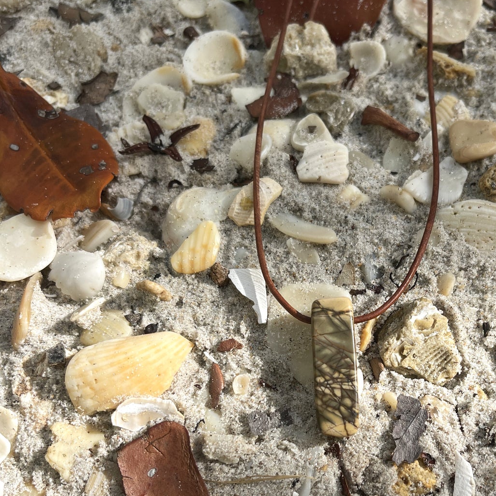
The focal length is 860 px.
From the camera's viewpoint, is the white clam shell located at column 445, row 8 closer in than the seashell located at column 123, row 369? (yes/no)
No
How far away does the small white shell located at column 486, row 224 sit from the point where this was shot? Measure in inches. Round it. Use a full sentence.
From the viewpoint of this photo, the small white shell located at column 486, row 224 is 10 inches away.
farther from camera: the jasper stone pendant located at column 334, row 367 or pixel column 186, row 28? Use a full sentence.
Between the jasper stone pendant located at column 334, row 367 and pixel column 186, row 28, the object deeper in the scene is pixel column 186, row 28.
